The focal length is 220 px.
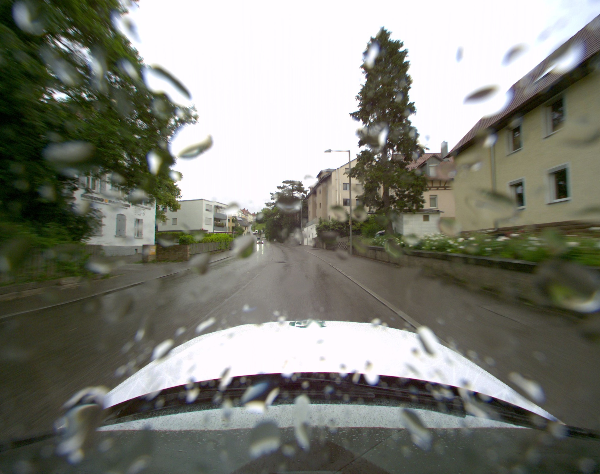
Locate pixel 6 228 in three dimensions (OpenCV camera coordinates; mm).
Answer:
(-7458, -169, 5629)

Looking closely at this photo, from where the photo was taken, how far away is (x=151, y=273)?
10.1m

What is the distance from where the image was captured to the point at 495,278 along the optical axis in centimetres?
530

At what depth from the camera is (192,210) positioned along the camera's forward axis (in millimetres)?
45697

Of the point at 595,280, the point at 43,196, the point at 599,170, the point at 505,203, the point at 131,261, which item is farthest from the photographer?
the point at 131,261

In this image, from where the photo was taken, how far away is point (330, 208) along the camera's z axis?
135ft

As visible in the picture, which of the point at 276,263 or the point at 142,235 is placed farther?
the point at 142,235

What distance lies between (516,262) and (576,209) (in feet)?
24.5

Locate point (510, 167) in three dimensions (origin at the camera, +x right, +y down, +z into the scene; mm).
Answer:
(10647, -3451, 11568)

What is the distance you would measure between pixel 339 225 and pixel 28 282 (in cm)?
2331

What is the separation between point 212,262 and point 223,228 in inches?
1520

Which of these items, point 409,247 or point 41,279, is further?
point 409,247

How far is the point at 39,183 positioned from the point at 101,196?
15.5 metres

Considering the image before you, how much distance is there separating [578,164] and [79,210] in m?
21.2

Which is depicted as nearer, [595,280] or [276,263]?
[595,280]

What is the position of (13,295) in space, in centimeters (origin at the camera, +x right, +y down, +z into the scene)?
(-730, 149, 563)

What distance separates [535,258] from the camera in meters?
4.50

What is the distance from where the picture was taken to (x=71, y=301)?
581cm

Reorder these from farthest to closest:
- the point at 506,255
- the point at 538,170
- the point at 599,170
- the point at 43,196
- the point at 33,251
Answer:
the point at 538,170
the point at 599,170
the point at 43,196
the point at 33,251
the point at 506,255

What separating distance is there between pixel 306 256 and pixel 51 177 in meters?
14.3

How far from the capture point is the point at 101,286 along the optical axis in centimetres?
752

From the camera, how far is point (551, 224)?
379 inches

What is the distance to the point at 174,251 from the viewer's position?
15.4 meters
